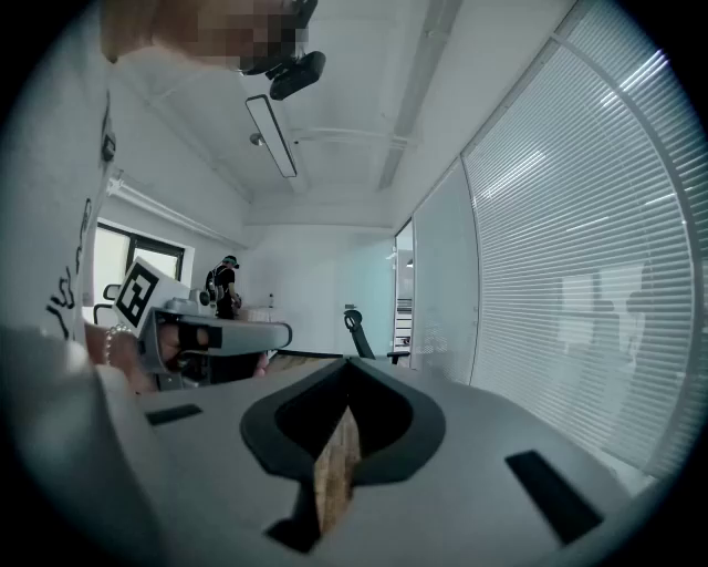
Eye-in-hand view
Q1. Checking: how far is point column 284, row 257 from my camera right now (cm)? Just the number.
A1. 315.0

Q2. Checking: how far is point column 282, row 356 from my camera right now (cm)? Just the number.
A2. 294.4

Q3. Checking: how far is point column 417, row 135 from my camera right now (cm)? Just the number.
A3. 174.8

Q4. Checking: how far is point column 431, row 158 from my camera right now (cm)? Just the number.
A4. 148.0

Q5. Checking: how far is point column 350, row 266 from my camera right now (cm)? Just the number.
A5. 315.1

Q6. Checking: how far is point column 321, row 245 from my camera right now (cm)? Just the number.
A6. 318.5

